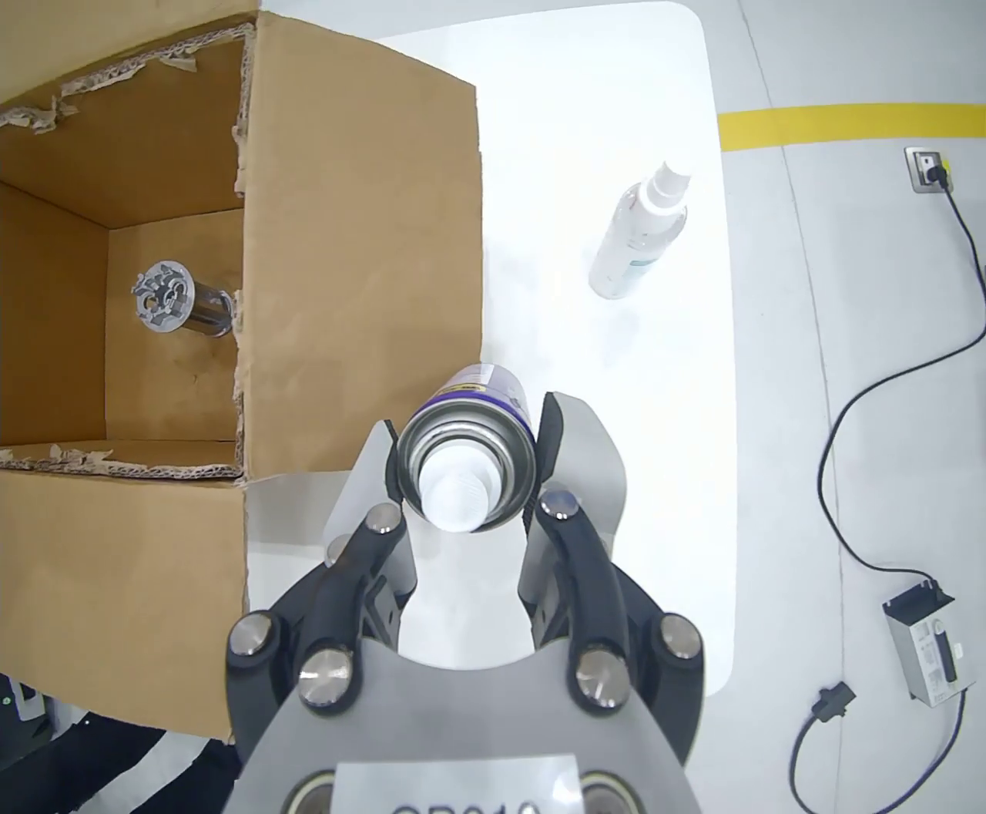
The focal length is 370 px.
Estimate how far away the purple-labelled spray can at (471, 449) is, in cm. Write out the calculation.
Physical span ≈ 3.9 cm
Opposite edges: (396, 468), (533, 434)
Span in the image = √((533 − 396)² + (468 − 434)²) = 141 px
Distance from the camera = focal length × physical span ÷ span in the image = 370 × 3.9 ÷ 141 = 10.2 cm
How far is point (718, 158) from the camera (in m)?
0.290
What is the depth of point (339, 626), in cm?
6.6
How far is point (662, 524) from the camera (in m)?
0.292
